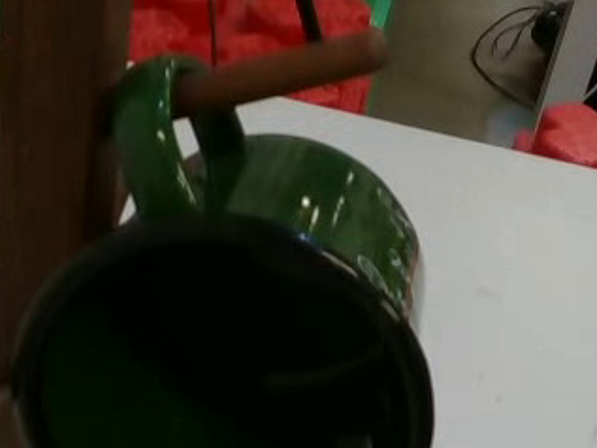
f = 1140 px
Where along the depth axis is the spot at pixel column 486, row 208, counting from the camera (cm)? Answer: 78.9cm
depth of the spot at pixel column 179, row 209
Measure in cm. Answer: 23.5cm
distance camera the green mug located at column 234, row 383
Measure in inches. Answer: 12.4in
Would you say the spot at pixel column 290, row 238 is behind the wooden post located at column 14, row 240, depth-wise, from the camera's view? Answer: No
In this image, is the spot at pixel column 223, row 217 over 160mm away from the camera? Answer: Yes
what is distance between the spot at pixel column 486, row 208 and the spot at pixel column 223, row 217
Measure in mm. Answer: 577mm
